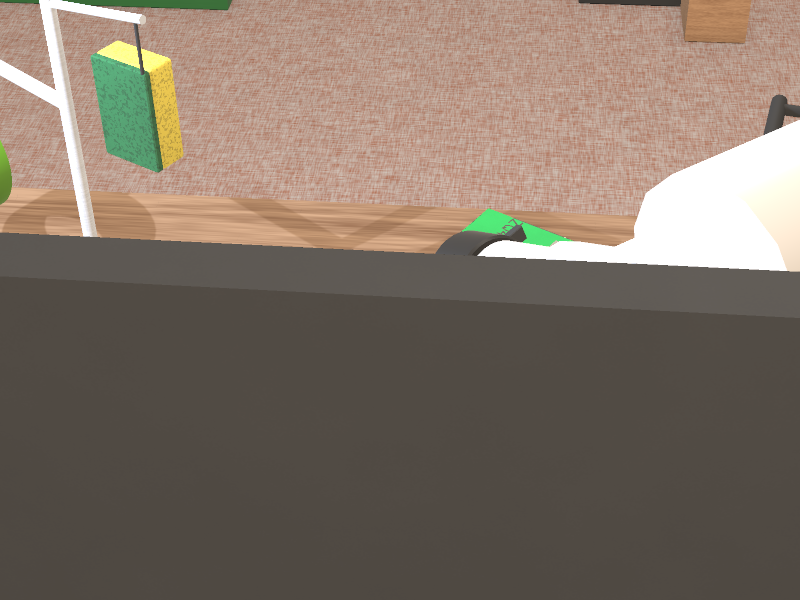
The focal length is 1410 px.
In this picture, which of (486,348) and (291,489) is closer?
(486,348)

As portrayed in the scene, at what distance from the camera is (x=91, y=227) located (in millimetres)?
1169

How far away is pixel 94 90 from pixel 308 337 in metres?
2.68

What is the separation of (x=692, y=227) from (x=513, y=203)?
2.06m

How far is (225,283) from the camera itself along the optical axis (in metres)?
0.38

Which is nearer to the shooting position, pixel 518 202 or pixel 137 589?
pixel 137 589

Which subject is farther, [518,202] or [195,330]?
[518,202]

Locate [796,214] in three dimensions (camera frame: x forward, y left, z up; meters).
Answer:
(0.512, -0.144, 0.031)

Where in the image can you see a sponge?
(137,106)

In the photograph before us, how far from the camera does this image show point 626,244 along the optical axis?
0.70 meters

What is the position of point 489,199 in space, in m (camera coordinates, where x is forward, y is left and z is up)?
(2.609, -0.166, 0.186)

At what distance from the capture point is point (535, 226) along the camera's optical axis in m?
1.38

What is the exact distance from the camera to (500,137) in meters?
2.78

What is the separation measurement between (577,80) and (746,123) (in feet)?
1.20

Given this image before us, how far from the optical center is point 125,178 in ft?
8.80

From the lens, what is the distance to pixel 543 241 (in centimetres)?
136.2

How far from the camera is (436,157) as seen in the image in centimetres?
272.5

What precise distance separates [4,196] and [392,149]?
5.194ft
